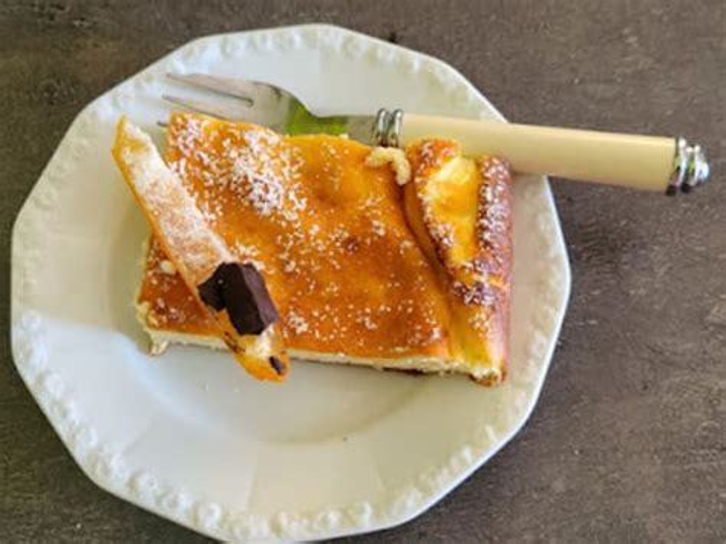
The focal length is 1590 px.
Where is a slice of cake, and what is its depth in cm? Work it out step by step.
Position in the image: (348, 245)
Endpoints: (152, 236), (507, 285)
Size in pixels = sqrt((507 - 152)**2 + (285 - 236)**2) = 358 px
True size ~ 11.9 cm
Depth = focal length * true size / size in pixels = 1590 * 11.9 / 358 = 52.9 cm
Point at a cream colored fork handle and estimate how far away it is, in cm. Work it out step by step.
Position in the image: (558, 150)
Endpoints: (405, 126), (671, 169)
Size in pixels = sqrt((671 - 405)**2 + (169 - 126)**2) = 269 px
True size ~ 9.2 cm
Depth = focal length * true size / size in pixels = 1590 * 9.2 / 269 = 54.4 cm
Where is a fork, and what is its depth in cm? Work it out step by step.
Position in the image: (472, 138)
Endpoints: (164, 97), (706, 170)
Size in pixels = sqrt((706 - 164)**2 + (170 - 97)**2) = 547 px
True size ~ 18.7 cm
Depth = focal length * true size / size in pixels = 1590 * 18.7 / 547 = 54.4 cm
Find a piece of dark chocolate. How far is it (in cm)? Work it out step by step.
Position in the image: (241, 296)
Endpoints: (215, 272), (270, 324)
Size in pixels = sqrt((270 - 215)**2 + (324 - 272)**2) = 76 px
True size ~ 2.4 cm
Depth = focal length * true size / size in pixels = 1590 * 2.4 / 76 = 50.2 cm
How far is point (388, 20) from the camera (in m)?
0.618
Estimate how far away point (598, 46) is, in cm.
61.4
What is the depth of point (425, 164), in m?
0.533
